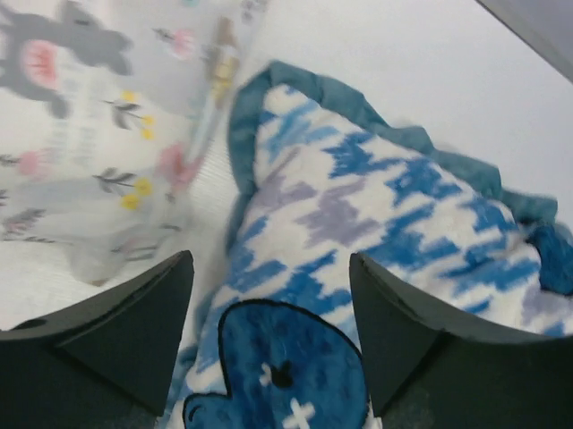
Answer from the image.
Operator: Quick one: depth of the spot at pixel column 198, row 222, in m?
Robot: 0.352 meters.
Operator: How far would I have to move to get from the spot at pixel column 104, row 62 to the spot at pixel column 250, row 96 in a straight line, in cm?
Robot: ~14.2 centimeters
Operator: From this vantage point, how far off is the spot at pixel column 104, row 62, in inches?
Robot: Close to 9.0 inches.
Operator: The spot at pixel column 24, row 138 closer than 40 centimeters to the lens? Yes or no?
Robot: yes
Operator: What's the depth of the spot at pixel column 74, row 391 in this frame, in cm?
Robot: It's about 6.7 centimeters away.
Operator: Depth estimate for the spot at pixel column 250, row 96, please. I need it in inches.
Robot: Somewhere near 13.4 inches.
